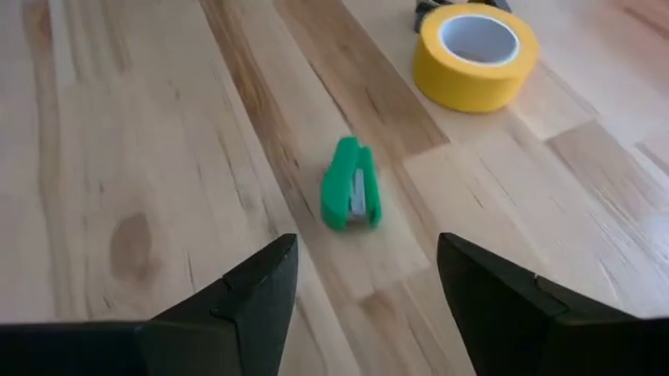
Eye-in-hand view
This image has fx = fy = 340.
Taking its longest dimension, the green stapler at (350, 186) measures about 4 centimetres.
The green stapler at (350, 186) has a width of 2 centimetres.
